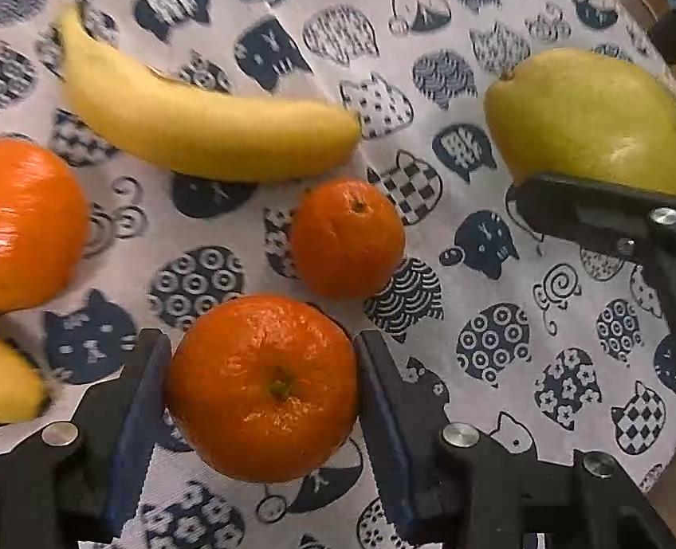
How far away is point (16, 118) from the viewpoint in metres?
0.180

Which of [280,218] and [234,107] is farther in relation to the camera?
[280,218]

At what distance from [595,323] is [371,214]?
152mm

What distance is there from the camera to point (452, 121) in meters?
0.253

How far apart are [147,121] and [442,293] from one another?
0.152 metres

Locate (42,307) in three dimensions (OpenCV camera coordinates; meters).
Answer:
(-0.120, 0.017, 0.175)

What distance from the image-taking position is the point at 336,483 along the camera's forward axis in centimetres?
19.4

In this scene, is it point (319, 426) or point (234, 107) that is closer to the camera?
point (319, 426)

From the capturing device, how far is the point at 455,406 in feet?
0.700

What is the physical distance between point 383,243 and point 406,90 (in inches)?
4.34

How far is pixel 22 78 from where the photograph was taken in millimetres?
182

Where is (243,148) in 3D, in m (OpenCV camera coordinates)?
(-0.038, -0.051, 0.190)

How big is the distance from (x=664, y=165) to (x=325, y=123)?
13.9cm

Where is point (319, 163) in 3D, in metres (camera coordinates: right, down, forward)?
(-0.008, -0.048, 0.209)

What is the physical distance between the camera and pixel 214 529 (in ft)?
0.579

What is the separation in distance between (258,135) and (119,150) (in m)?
0.066

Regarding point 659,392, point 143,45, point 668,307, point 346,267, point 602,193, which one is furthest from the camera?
point 659,392

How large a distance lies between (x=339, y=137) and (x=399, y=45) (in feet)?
0.295

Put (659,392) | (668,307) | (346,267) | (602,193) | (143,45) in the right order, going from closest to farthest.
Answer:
(668,307) < (602,193) < (346,267) < (143,45) < (659,392)

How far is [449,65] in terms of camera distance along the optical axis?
0.260 m

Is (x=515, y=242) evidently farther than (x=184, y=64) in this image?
Yes

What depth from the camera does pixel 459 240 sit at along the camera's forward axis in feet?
0.766

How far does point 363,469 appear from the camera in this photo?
0.198 m
